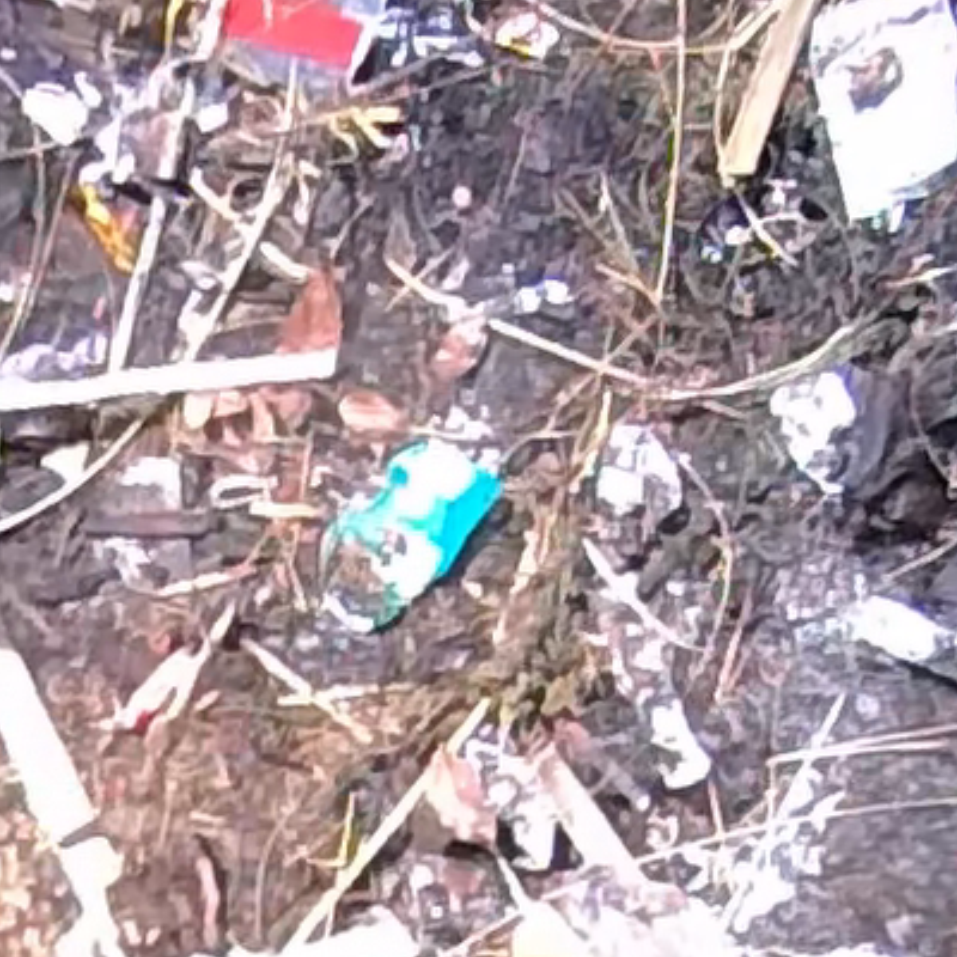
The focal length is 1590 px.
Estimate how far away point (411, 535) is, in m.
0.927
